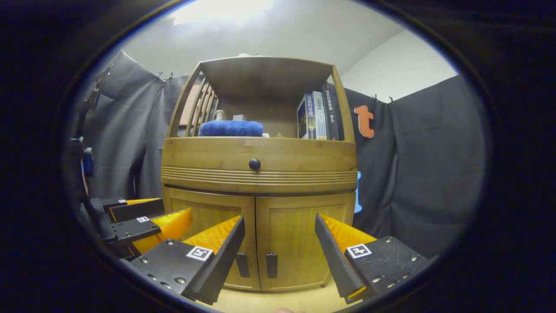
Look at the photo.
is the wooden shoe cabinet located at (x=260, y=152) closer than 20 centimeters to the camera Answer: nope
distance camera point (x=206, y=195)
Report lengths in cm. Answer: 30.9 centimeters
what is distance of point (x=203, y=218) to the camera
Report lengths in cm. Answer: 30.0 centimeters
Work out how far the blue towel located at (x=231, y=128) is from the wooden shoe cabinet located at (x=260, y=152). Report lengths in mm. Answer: 129 millimeters
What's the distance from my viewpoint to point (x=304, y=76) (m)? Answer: 0.635 meters
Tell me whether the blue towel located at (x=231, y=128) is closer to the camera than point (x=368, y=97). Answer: yep
